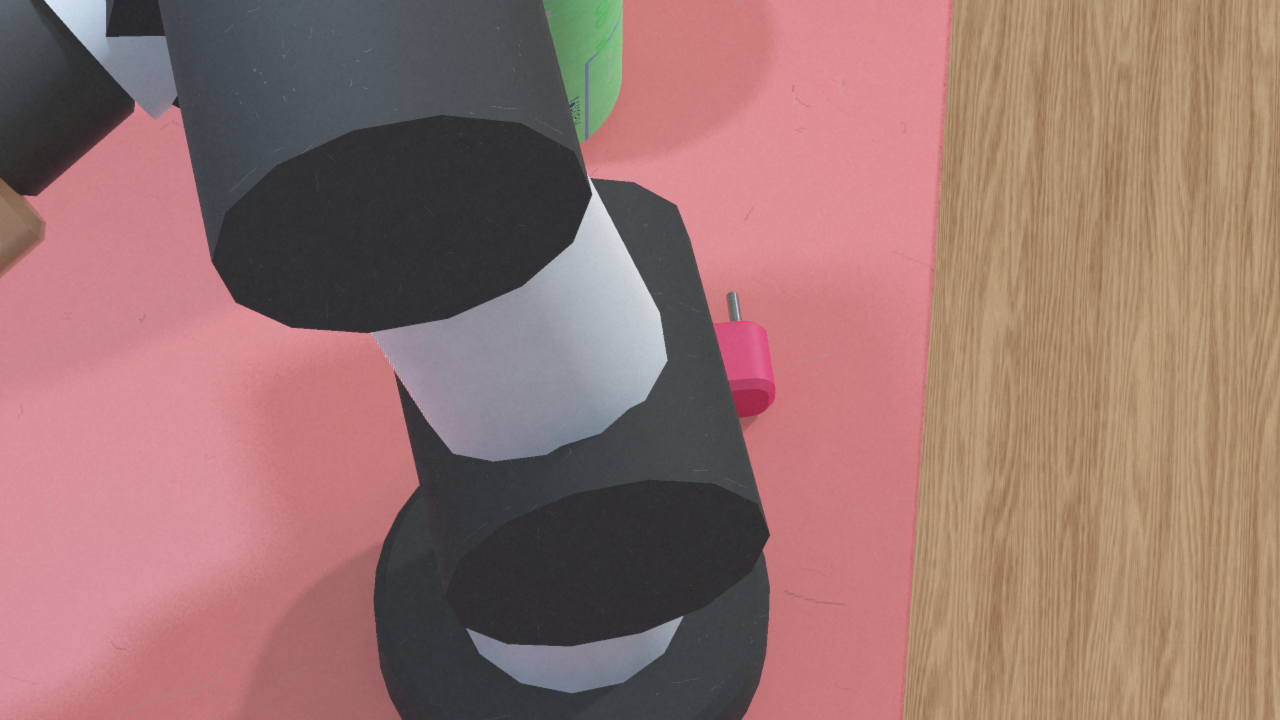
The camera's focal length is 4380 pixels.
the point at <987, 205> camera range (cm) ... 265
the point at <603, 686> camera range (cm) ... 145
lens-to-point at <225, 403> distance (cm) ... 154
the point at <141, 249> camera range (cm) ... 157
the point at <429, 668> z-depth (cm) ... 145
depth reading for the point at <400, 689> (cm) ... 145
